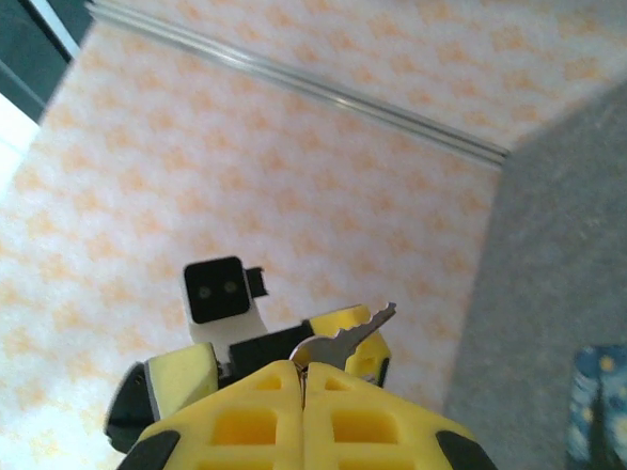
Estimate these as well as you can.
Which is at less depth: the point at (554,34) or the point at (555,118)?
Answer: The point at (554,34) is nearer the lens.
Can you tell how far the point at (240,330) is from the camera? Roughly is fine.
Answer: The point at (240,330) sits about 28 cm away.
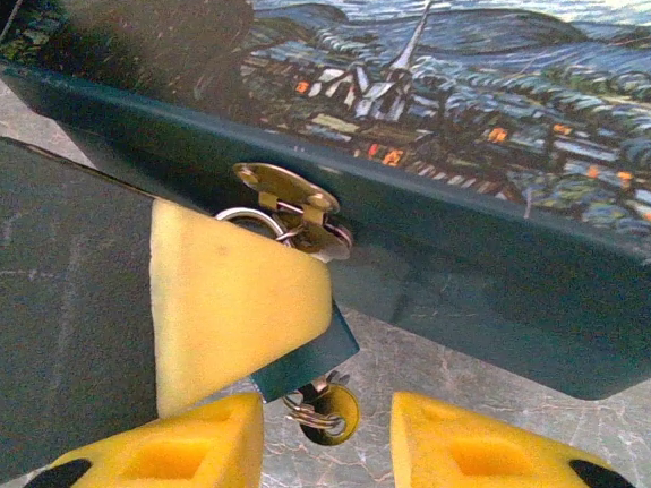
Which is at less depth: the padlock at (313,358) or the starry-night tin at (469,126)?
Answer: The starry-night tin is nearer the lens.
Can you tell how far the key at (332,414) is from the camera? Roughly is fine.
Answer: The key at (332,414) sits about 12 cm away.
